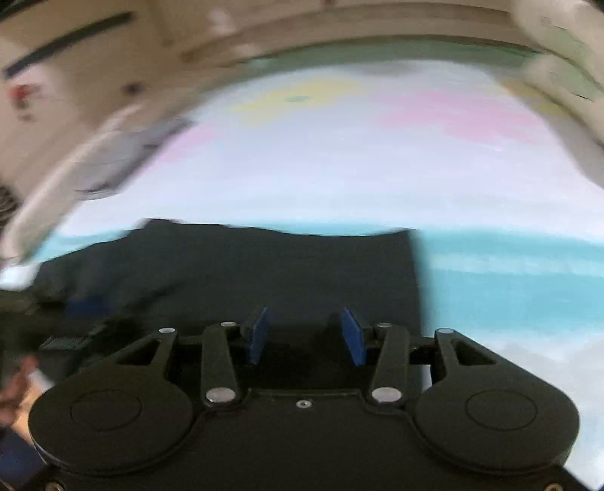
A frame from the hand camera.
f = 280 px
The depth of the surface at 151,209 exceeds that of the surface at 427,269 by 18.9 cm.
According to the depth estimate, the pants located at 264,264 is 24.7 cm from the camera.
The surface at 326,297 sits 21.1 cm from the camera.
